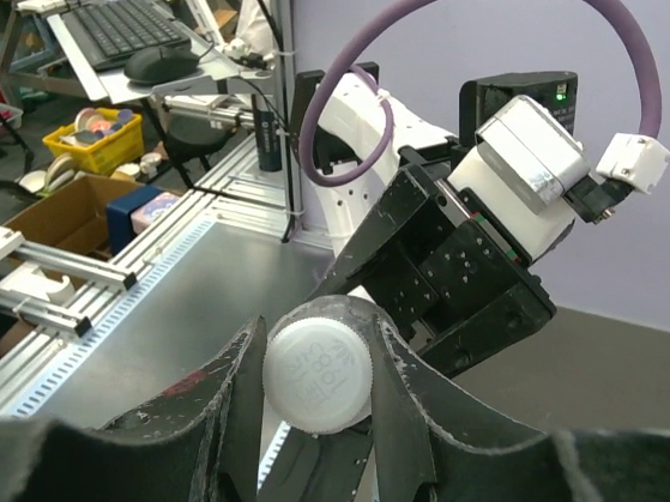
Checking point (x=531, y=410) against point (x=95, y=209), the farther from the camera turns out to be point (x=95, y=209).
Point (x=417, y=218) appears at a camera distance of 0.24 m.
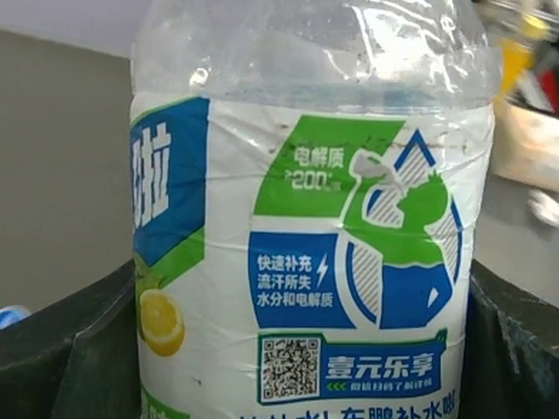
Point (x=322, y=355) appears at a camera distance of 0.08 m.
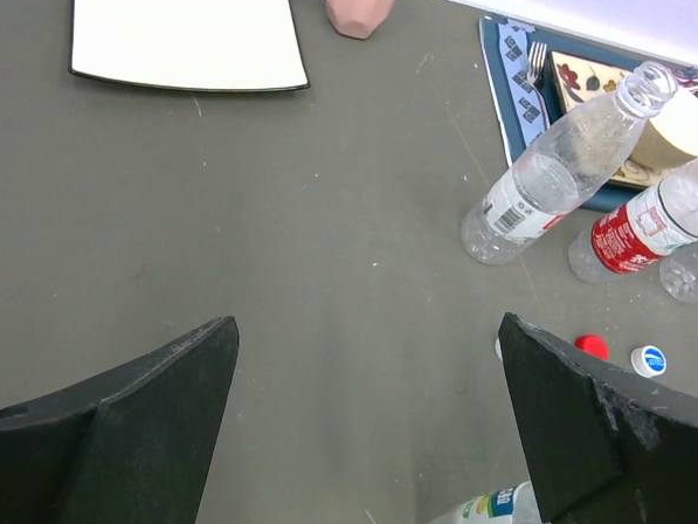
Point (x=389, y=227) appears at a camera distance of 0.45 m.
